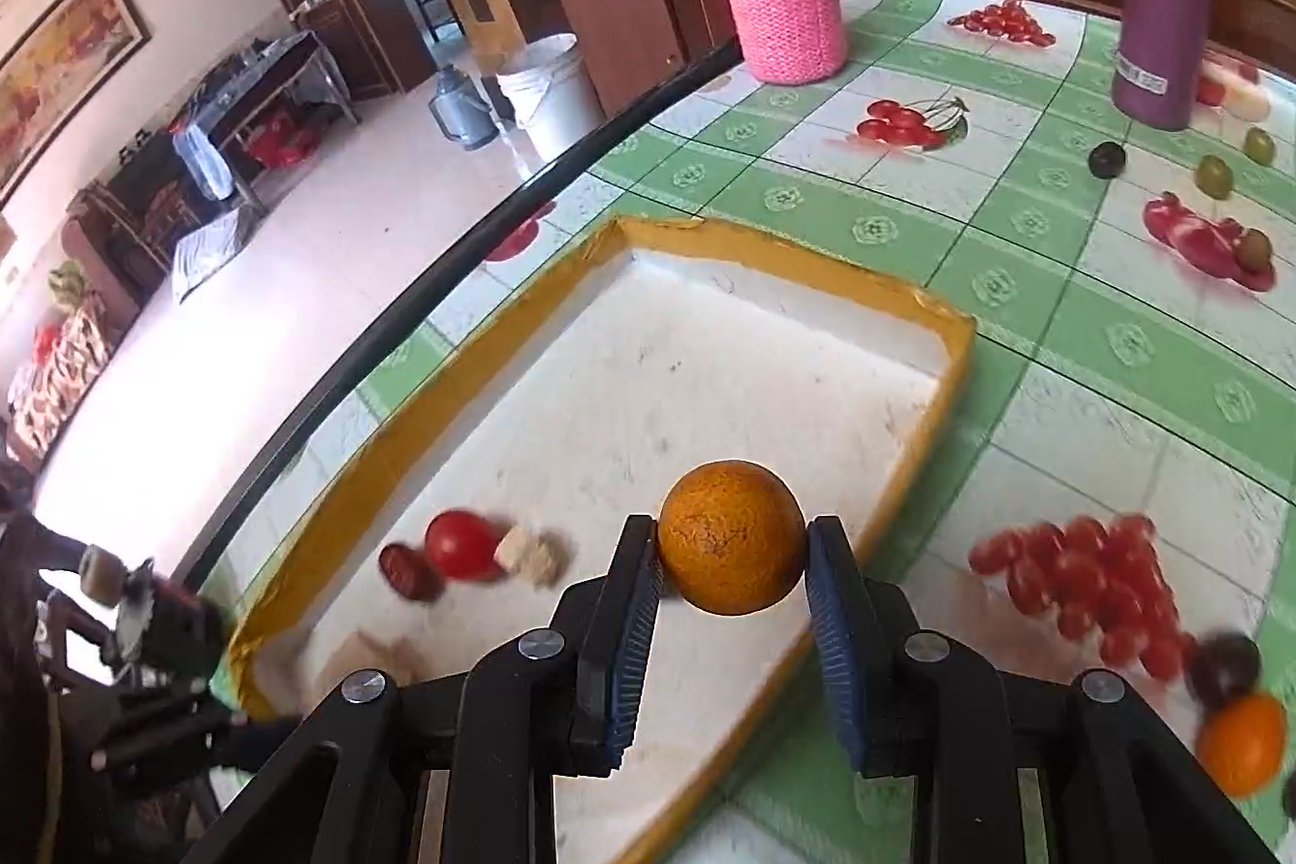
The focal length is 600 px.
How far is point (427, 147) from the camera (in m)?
2.286
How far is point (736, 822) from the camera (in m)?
0.149
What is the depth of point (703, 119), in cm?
38.4
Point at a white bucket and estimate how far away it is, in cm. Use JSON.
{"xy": [549, 87], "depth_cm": 161.1}
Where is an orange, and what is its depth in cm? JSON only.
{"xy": [732, 529], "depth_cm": 11.0}
